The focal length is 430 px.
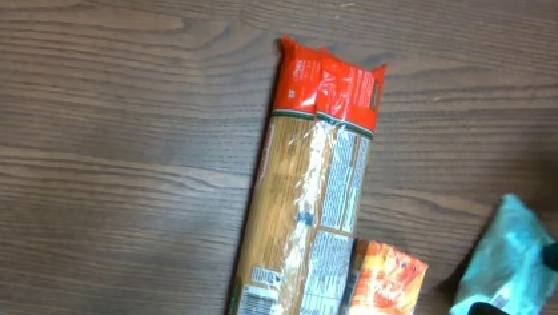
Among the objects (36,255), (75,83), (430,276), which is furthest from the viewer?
(430,276)

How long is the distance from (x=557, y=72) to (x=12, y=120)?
1.591ft

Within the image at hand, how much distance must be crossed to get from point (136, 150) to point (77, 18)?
11.8 centimetres

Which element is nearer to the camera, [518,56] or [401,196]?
[401,196]

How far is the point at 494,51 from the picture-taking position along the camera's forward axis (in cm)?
42.7

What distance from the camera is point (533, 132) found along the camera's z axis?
42.6cm

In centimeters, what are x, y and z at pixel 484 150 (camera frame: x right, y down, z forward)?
(18.2, -0.6, 41.1)

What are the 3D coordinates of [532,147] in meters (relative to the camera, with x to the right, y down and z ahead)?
(0.229, -0.008, 0.424)

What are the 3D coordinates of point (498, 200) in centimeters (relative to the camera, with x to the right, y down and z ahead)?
(19.4, 3.9, 40.9)

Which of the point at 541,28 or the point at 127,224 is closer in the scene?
the point at 127,224

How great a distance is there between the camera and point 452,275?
1.277 feet

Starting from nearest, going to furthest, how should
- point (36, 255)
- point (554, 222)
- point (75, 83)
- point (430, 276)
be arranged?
point (36, 255)
point (75, 83)
point (430, 276)
point (554, 222)

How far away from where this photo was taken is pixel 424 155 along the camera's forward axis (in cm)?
39.6

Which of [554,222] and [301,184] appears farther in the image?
[554,222]

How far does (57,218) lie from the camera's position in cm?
31.4

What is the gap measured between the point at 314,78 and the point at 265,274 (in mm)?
153

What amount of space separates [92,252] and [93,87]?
131mm

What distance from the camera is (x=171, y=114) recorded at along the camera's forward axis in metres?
0.345

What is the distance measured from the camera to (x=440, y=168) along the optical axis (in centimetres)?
39.8

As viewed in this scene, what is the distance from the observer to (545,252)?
389mm

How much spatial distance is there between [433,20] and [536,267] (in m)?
0.231

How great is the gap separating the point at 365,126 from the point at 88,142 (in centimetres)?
21.8

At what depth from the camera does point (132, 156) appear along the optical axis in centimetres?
33.4
